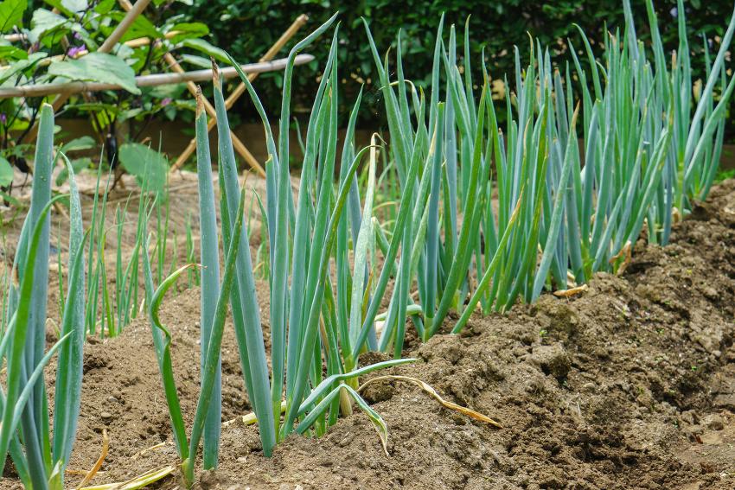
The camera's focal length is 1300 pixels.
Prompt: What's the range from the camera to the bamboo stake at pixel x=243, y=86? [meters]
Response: 3.440

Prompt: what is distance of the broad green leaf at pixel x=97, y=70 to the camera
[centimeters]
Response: 266.0

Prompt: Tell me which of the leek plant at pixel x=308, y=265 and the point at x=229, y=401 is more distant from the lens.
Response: point at x=229, y=401

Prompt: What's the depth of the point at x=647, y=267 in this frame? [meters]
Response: 2.227

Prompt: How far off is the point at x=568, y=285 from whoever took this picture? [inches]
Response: 83.5

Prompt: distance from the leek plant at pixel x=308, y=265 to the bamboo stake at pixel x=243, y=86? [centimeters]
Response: 182.3

